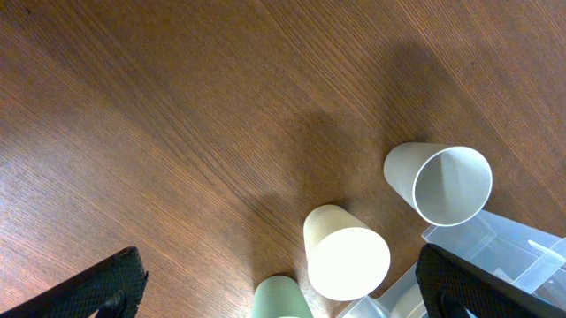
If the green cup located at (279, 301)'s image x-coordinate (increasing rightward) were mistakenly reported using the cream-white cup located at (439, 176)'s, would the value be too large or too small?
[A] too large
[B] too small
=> [A] too large
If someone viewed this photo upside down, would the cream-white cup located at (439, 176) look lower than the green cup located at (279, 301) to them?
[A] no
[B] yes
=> [B] yes
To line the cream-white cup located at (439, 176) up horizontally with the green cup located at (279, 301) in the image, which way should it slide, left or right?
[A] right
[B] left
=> [B] left
